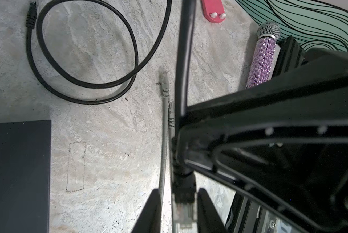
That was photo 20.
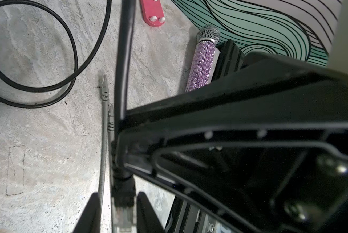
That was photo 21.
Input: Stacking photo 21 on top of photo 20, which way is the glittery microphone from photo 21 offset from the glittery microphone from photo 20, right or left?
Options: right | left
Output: left
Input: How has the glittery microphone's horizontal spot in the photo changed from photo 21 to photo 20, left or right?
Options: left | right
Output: right
